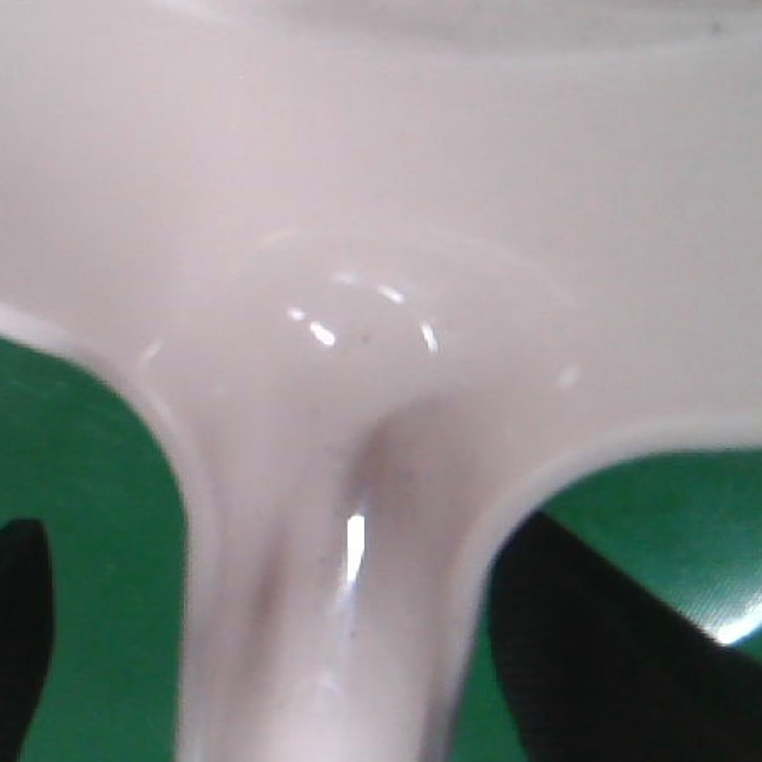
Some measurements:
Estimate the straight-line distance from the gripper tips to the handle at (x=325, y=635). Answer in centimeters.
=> 1.4 centimeters.
